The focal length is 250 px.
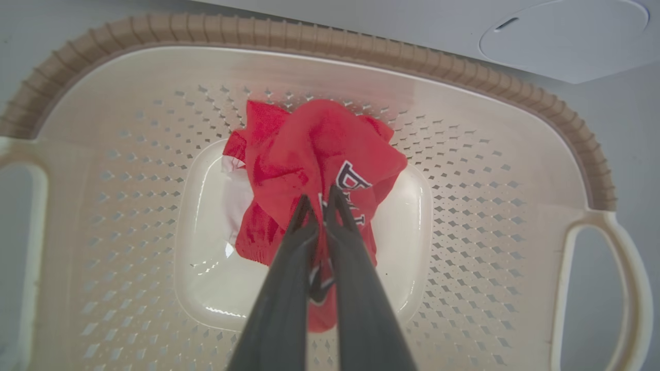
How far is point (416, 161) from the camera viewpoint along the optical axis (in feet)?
0.810

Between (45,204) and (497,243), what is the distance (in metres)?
0.285

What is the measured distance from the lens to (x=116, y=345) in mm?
157

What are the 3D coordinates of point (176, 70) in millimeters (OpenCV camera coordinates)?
(-79, -57, 131)

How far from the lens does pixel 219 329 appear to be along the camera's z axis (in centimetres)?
23.6

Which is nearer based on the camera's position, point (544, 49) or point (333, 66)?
point (333, 66)

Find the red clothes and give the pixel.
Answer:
(309, 150)

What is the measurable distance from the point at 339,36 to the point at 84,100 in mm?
120

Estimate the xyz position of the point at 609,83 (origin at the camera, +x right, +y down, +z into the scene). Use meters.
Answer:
(0.369, -0.127, 0.313)

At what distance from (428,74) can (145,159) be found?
0.182 meters

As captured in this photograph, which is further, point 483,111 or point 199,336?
point 199,336

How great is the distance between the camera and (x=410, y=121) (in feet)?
0.591

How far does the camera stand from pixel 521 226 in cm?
18.4

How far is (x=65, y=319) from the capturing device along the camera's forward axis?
12.7cm

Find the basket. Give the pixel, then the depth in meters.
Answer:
(464, 155), 0.202 meters

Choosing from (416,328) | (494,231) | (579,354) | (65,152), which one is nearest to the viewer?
(65,152)

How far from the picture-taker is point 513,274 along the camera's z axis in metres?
0.186

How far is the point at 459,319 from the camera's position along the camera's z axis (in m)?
0.223

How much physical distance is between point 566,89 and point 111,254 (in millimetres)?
456
